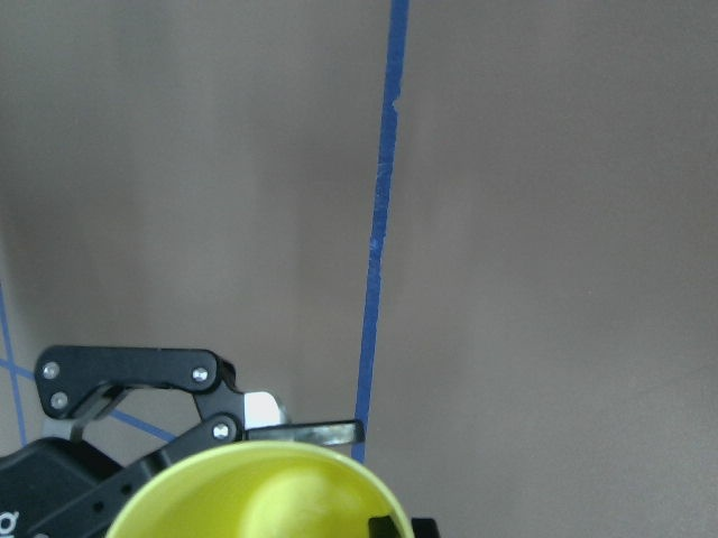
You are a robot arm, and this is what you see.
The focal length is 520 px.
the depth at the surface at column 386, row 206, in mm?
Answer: 309 millimetres.
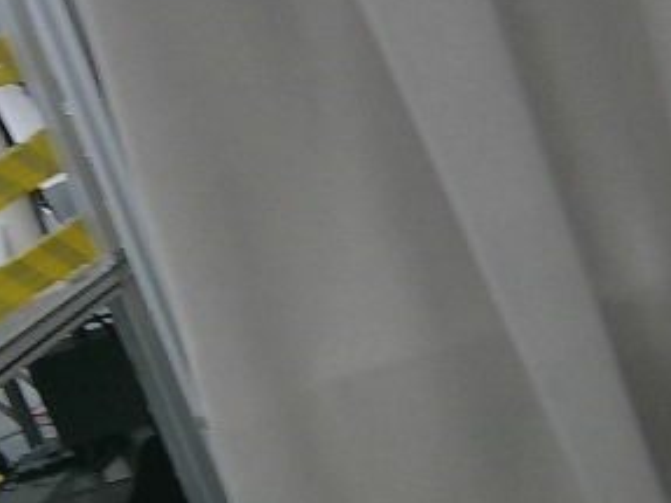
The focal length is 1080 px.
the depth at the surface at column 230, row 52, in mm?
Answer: 860 millimetres.
